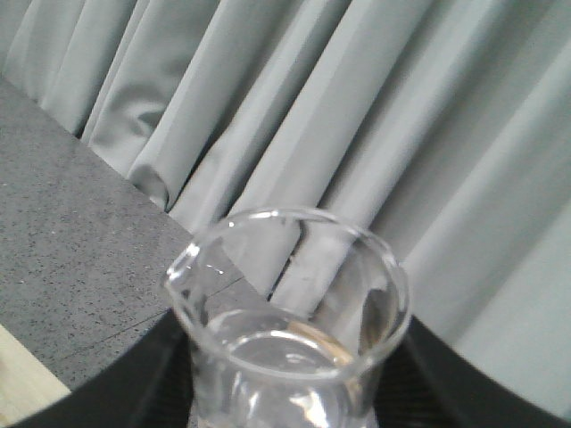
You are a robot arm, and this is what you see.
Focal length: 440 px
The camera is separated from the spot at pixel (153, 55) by 65.7 cm.
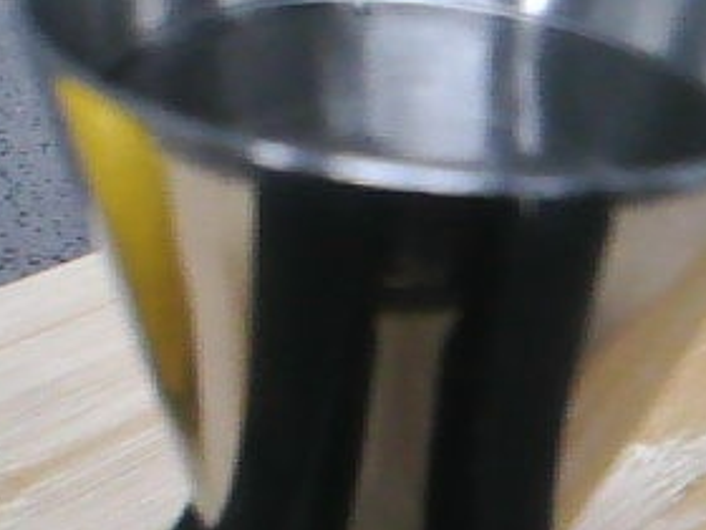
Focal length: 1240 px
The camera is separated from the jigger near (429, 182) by 5.5 cm.
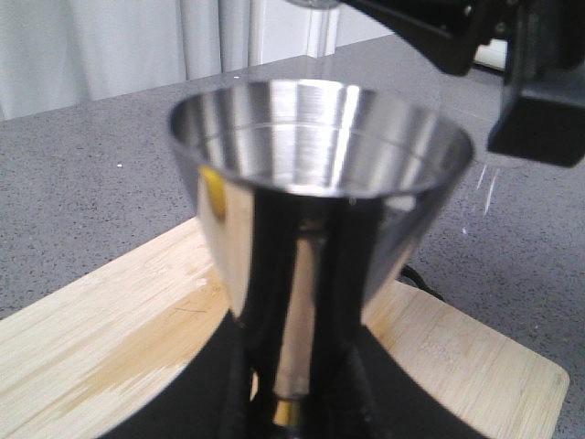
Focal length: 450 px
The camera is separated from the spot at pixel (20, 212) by 38.6 cm.
